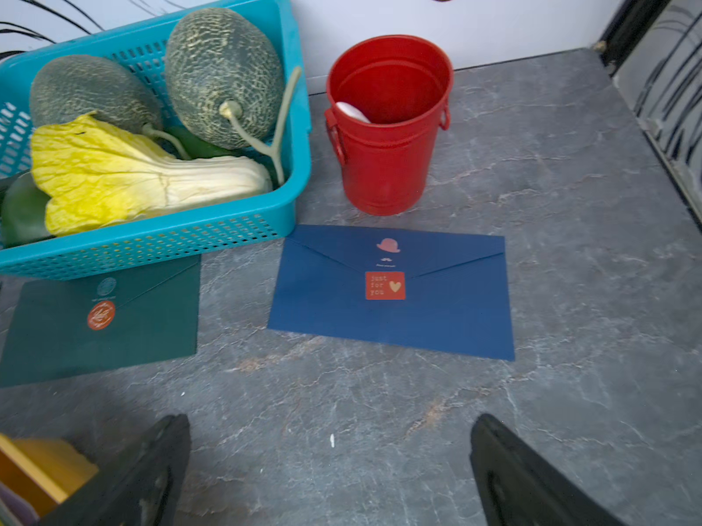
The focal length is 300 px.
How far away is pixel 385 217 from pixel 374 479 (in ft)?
0.73

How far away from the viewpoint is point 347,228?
1.030 feet

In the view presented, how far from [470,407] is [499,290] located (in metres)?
0.10

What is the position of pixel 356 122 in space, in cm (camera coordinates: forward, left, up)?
(21.9, -0.3, 9.8)

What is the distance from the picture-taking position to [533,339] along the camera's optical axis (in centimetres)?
26.5

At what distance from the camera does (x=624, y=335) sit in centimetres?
26.2

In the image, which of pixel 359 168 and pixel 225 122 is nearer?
pixel 359 168

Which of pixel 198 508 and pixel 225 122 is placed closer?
pixel 198 508

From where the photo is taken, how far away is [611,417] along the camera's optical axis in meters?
0.24

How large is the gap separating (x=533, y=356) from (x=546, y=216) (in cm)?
13.1

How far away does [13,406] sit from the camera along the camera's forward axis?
268 mm

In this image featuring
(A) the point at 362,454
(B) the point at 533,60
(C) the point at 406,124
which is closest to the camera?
(C) the point at 406,124

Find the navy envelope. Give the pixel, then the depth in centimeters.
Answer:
(390, 296), 28.5 centimeters

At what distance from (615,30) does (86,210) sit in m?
0.61

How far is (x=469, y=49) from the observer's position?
39.7 cm

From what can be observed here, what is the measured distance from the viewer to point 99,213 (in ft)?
0.78

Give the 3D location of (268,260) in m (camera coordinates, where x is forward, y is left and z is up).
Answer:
(0.310, 0.090, 0.003)

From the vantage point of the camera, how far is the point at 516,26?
14.94 inches
